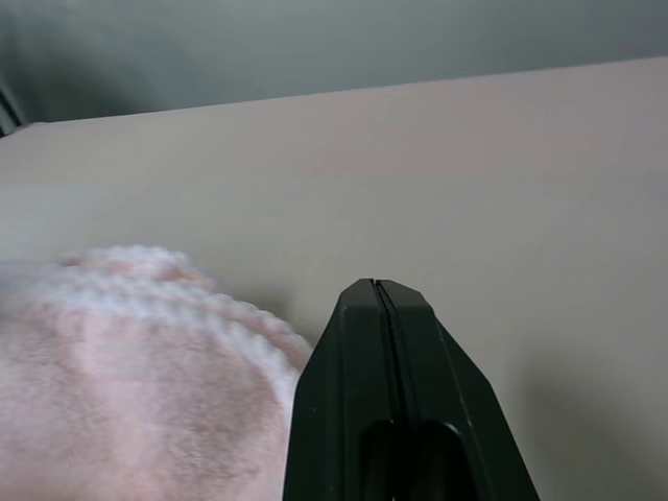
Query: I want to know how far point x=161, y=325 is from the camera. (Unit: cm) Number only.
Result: 10.9
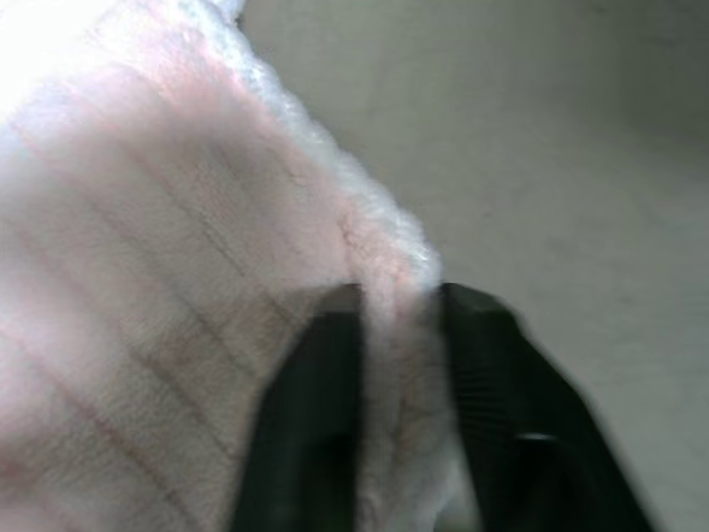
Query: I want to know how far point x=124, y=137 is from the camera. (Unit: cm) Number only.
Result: 10.5
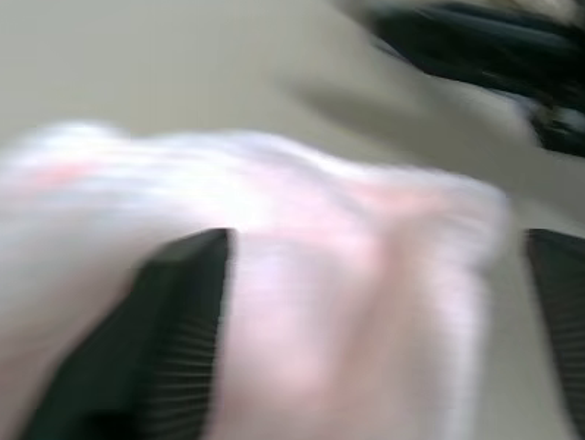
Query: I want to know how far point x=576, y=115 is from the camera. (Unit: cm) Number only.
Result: 19.6
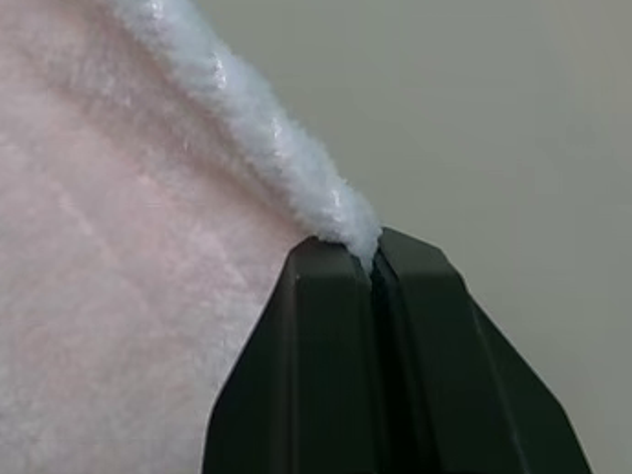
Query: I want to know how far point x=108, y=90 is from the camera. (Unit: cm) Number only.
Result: 10.0
